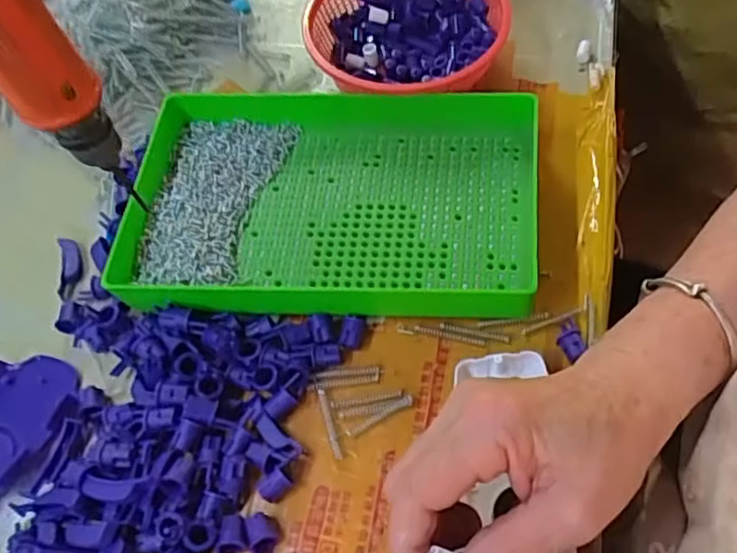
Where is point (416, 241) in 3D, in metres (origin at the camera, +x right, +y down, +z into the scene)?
(0.031, -0.021, 0.404)

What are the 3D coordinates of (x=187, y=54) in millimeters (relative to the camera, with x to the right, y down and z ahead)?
(-128, -162, 525)

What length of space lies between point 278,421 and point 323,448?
0.03 meters

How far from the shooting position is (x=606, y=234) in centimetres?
38.4

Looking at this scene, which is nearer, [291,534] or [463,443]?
[463,443]

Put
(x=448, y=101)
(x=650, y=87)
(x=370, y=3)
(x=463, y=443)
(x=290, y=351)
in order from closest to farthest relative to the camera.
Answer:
(x=463, y=443), (x=290, y=351), (x=448, y=101), (x=370, y=3), (x=650, y=87)

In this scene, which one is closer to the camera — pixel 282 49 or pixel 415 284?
pixel 415 284

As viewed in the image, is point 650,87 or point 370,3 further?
point 650,87

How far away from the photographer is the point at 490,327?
37.5cm

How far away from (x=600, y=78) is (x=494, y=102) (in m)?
0.10

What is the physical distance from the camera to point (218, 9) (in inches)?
21.45

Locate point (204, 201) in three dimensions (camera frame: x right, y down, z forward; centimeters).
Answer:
(-9.9, -4.5, 43.7)

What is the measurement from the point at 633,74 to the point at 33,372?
1.773ft

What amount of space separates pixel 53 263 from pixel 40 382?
8.3cm

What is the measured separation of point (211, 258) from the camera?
0.42 metres

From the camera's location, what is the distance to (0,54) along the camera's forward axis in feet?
0.87

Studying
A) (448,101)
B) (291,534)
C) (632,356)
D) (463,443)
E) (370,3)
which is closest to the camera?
(463,443)

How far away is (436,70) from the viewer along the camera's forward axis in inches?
18.53

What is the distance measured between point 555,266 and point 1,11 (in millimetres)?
286

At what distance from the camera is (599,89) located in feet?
1.51

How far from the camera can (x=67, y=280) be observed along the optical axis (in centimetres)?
44.1

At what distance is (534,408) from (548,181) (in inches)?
8.70

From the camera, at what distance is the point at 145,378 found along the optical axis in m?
0.39
